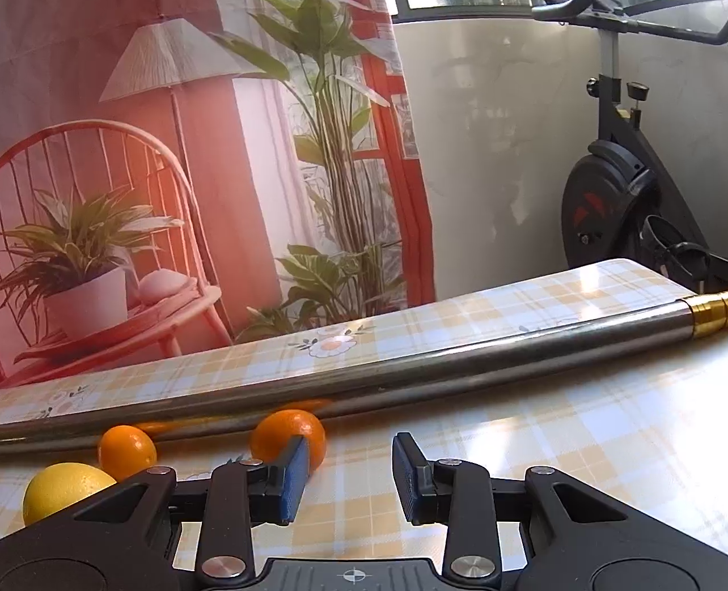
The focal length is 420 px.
So how far away from us is point (23, 349) in this picture?
a: 78.6 centimeters b: 50.9 centimeters
Answer: b
What is the depth value of point (638, 483)?
a: 49.6 centimeters b: 14.9 centimeters c: 27.2 centimeters d: 8.2 centimeters
Answer: b
How far into the scene is point (128, 211), counting from the camera?
a: 110.4 centimeters b: 57.9 centimeters
Answer: b
Distance from camera to point (57, 211): does it exceed 22 centimeters?
a: Yes b: No
Answer: a
Which sits further from the lens, point (449, 267) or point (123, 556)?
a: point (449, 267) b: point (123, 556)
Answer: a
